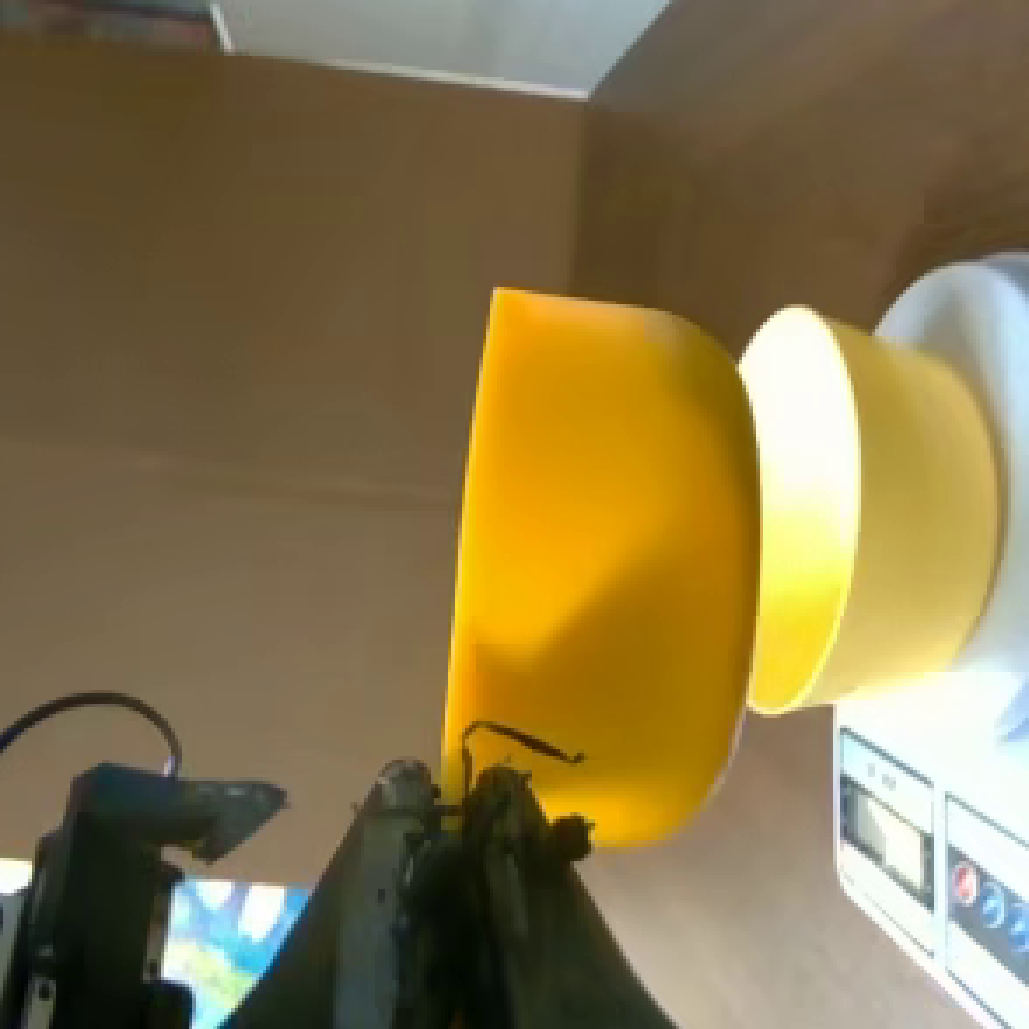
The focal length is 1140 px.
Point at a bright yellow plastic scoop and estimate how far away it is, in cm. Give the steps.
Pixel: (603, 610)
Edge pixels: (458, 559), (755, 586)
Span in pixels = √((755 − 458)² + (586 − 559)²) = 298 px
Physical span ≈ 2.9 cm
Depth = focal length × physical span / span in pixels = 1140 × 2.9 / 298 = 11.1 cm
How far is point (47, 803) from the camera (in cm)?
108.7
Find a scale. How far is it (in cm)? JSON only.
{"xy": [1002, 757], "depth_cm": 31.2}
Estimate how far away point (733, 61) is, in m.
0.69
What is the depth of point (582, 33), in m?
0.95
